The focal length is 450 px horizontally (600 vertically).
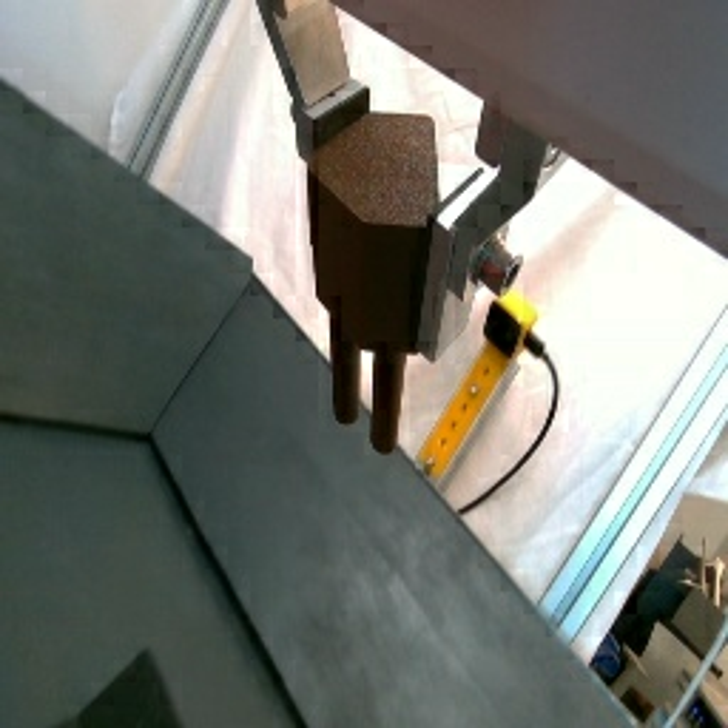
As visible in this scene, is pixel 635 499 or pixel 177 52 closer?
pixel 635 499

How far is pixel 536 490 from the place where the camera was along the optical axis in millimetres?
505

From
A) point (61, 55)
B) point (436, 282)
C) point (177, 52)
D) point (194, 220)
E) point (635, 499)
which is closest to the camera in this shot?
point (436, 282)

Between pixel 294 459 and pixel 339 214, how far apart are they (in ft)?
1.193

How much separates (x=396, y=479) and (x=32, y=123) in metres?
0.413

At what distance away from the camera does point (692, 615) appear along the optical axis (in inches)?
134.46

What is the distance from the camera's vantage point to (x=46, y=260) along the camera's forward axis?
0.384 meters

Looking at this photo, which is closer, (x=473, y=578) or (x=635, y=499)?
(x=473, y=578)

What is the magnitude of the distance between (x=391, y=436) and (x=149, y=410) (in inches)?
14.34

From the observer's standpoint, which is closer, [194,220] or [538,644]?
[538,644]

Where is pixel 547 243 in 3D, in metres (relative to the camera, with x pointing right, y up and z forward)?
(0.241, 0.117, 0.557)

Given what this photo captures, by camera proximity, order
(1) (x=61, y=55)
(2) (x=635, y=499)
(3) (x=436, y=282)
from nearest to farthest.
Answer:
(3) (x=436, y=282) → (2) (x=635, y=499) → (1) (x=61, y=55)

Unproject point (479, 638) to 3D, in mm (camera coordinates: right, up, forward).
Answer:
(106, -175, 381)

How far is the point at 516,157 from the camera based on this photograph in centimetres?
9.5

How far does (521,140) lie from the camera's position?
92mm

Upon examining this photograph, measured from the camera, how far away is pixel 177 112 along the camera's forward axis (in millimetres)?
892

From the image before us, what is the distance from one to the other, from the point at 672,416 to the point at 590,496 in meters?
0.100

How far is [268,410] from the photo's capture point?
0.493 metres

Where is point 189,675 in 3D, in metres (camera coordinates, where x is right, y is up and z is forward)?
(-0.116, -0.162, 0.308)

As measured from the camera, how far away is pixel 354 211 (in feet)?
0.374

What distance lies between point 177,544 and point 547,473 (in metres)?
0.391

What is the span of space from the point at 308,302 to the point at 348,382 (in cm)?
53.5

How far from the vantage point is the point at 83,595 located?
0.974 ft
